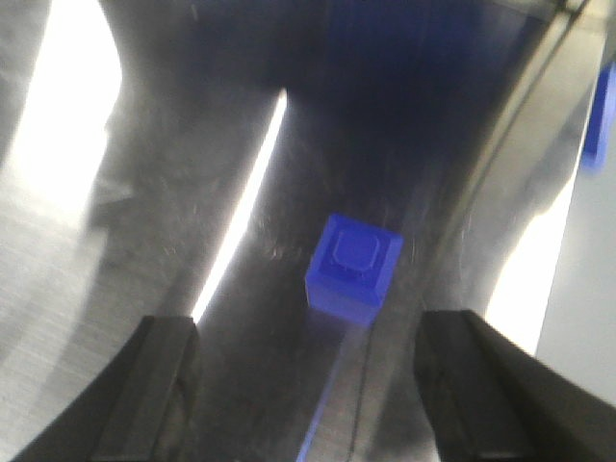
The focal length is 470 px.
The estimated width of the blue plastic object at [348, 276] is 46 mm.
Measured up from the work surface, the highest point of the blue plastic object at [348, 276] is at 79 mm.
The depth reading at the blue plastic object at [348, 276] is 263 mm.
